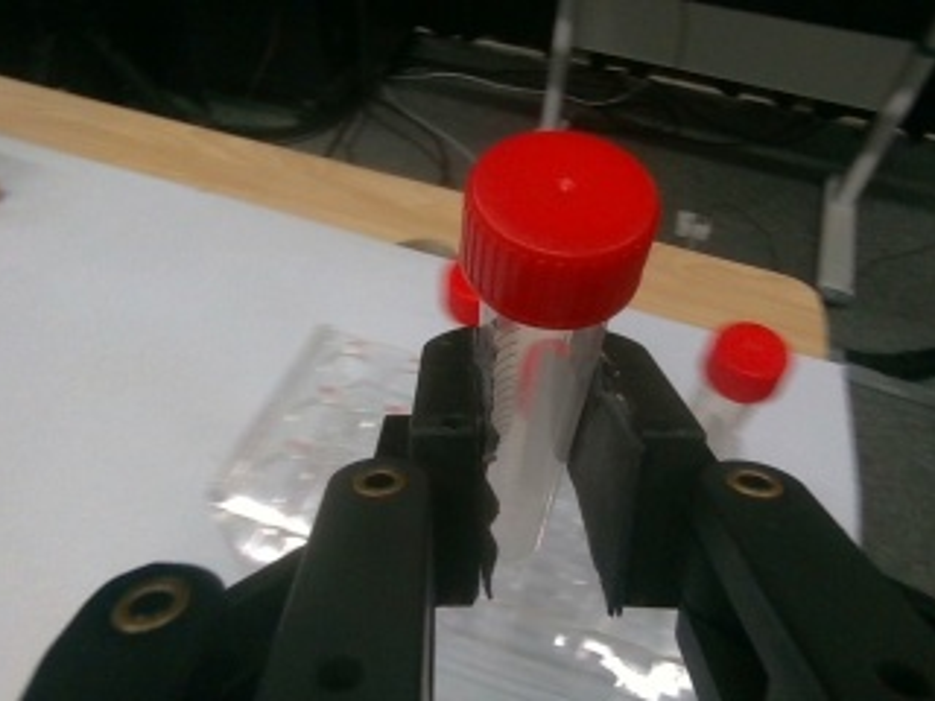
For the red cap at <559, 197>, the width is 0.6 in.
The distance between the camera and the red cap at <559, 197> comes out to 2.1 in.
